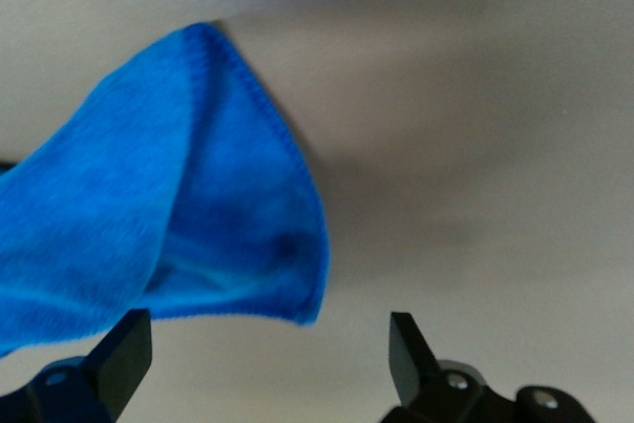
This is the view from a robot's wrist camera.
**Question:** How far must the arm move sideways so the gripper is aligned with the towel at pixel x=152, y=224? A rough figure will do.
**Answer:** left: 4 cm

